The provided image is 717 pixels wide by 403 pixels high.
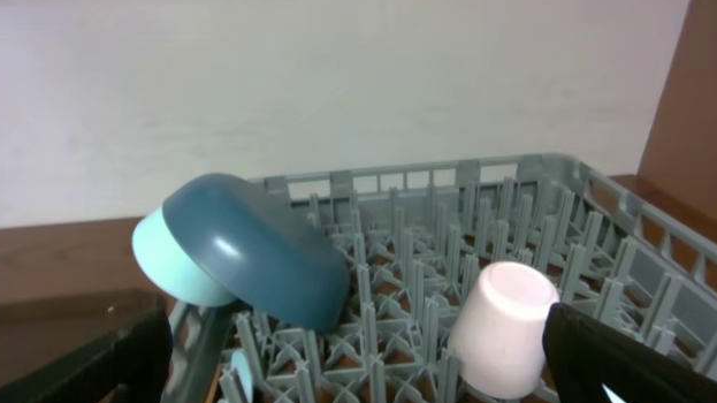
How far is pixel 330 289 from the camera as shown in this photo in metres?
0.329

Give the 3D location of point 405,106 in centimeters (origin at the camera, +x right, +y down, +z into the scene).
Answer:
(7.7, -15.6, 61.5)

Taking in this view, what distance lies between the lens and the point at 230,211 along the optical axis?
30.2cm

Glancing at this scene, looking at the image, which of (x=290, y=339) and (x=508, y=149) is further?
(x=508, y=149)

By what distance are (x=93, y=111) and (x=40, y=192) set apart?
0.628 feet

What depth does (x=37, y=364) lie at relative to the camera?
0.386 meters

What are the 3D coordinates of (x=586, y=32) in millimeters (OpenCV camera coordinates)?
(359, -266, 586)

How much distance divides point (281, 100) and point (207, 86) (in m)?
0.114

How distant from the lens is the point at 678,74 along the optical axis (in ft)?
1.963

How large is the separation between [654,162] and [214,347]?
767mm

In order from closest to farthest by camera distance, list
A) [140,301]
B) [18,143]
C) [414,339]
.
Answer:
[414,339], [140,301], [18,143]

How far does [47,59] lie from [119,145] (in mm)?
150

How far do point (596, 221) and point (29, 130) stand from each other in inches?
32.45

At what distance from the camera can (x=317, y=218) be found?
0.552 m

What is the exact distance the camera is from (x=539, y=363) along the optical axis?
27.7 cm

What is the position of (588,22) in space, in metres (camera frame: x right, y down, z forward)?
(0.358, -0.279, 0.579)

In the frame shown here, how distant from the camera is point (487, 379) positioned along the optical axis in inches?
11.29

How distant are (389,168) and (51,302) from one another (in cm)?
47.9

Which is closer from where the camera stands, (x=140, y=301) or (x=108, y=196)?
(x=140, y=301)

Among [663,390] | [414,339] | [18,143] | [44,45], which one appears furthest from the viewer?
[18,143]

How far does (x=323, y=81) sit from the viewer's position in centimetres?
58.6

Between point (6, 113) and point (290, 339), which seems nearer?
point (290, 339)

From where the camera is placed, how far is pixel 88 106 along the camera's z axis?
0.574 metres
